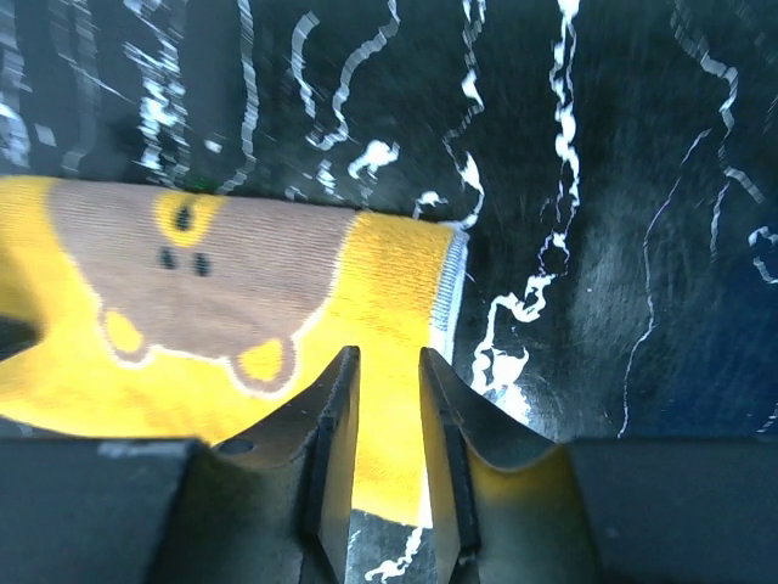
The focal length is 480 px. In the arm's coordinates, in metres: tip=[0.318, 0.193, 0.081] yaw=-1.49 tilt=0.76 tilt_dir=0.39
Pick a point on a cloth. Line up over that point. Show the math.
Cloth: pixel (187, 310)
Going straight down, the gripper lands at: (420, 328)
Offset right in the image ≈ -0.114 m
Offset up in the image ≈ 0.001 m
Image right, in the arm's axes = (cos(yaw), sin(yaw)) = (cos(-1.49), sin(-1.49)) = (0.081, -0.997)
Image up, in the arm's axes = (-sin(yaw), cos(yaw)) = (0.997, 0.081)
Move = offset right × image right + offset up × image up = -0.114 × (0.081, -0.997) + 0.001 × (0.997, 0.081) = (-0.008, 0.114) m
New position = tip + move = (0.318, 0.193) + (-0.008, 0.114) = (0.310, 0.307) m
Length of the move = √((-0.008)² + 0.114²) = 0.114 m
Lined up before the move (within 0.02 m)? 0.114 ≥ 0.02, so no
